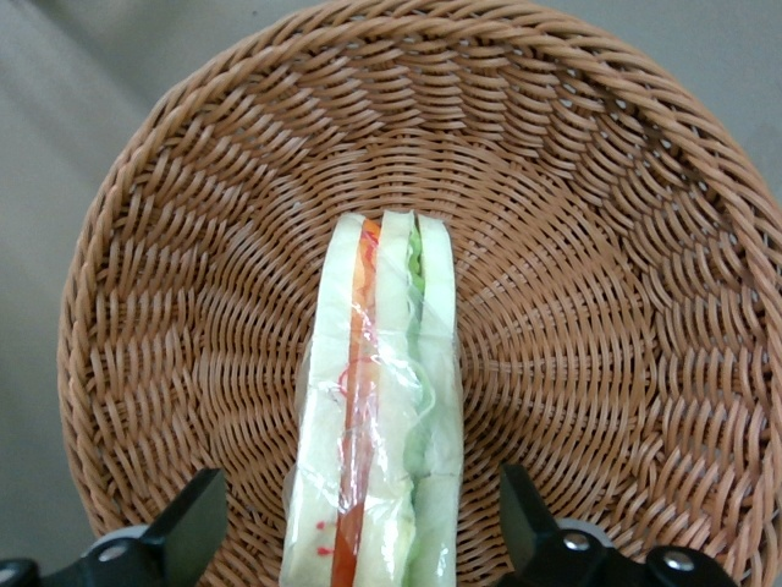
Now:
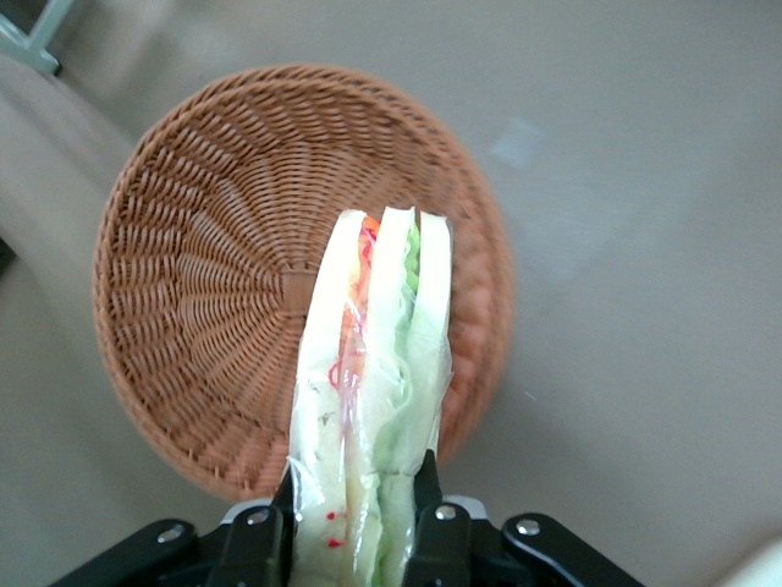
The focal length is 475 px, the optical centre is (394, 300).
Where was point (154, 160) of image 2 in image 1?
[179, 139]
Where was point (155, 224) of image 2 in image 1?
[170, 241]
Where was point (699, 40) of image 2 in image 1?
out of view
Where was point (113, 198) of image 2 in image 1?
[103, 197]
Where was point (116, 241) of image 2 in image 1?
[105, 267]
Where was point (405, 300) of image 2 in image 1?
moved
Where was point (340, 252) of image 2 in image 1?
moved
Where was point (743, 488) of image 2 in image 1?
out of view
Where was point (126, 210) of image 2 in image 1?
[125, 218]
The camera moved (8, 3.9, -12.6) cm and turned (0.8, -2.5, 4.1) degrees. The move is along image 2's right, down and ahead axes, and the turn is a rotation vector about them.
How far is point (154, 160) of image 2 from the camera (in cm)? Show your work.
In image 1: (179, 139)
Lens distortion: small
Without the rotation = (179, 139) rotated by (-0.8, 2.5, -4.1) degrees = (194, 164)
Disparity in x = 194 - 154 = 40 px
Pixels from centre = 194 - 394 = -200 px
Depth = (focal length * move right - pixels from centre * move ahead) / disparity = (475 * 8 - (-200) * (-12.6)) / 40 = (3800 - 2520) / 40 = 1280 / 40 = 32.0 cm
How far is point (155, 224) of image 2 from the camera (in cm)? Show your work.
In image 1: (170, 241)
Lens distortion: small
Without the rotation = (170, 241) rotated by (-0.8, 2.5, -4.1) degrees = (192, 264)
Disparity in y = 264 - 224 = 40 px
Pixels from centre = 264 - 300 = -36 px
Depth = (focal length * move down - pixels from centre * move ahead) / disparity = (475 * 3.9 - (-36) * (-12.6)) / 40 = (1852.5 - 453.6) / 40 = 1398.9 / 40 = 35.0 cm
